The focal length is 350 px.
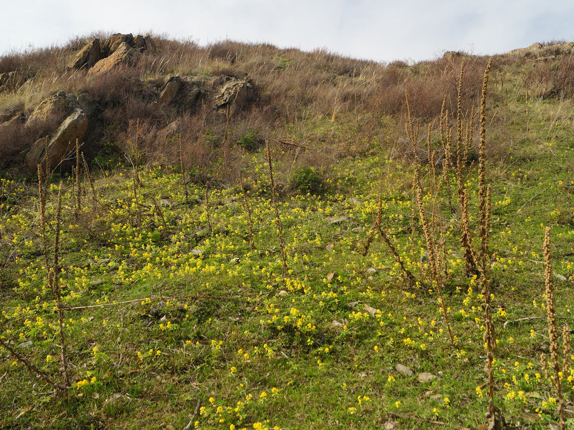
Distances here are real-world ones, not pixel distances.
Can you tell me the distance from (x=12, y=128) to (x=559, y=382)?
12.4m

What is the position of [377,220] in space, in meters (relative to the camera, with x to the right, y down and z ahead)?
(1.12, 0.07, 4.44)

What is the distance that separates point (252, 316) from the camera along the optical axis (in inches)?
170

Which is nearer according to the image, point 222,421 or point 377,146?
point 222,421

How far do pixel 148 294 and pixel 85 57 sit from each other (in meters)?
14.1

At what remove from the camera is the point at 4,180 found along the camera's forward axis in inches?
342

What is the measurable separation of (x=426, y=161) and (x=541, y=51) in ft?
44.5

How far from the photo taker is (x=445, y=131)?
33.1 feet

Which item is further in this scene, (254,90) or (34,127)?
(254,90)

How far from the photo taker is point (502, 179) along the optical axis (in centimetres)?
858

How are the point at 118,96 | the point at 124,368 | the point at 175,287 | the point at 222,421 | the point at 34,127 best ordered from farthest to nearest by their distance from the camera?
the point at 118,96, the point at 34,127, the point at 175,287, the point at 124,368, the point at 222,421

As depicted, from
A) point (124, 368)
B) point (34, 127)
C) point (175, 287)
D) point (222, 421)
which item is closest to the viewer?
point (222, 421)

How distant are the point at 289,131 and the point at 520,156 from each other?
22.8ft

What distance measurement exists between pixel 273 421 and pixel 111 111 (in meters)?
11.9

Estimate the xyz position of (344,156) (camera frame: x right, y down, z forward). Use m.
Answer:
(1.75, -1.77, 10.84)

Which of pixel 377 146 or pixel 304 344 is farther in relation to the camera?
pixel 377 146

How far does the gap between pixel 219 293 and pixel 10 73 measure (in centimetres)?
1446

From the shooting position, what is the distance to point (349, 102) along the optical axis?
14.1 metres

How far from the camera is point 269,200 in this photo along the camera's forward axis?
8350 millimetres

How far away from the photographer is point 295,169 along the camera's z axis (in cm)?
942

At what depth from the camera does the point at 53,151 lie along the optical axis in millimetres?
9503

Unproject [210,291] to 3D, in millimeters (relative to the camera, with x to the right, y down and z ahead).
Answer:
(-1045, 1045, 4774)

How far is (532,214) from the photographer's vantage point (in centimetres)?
697
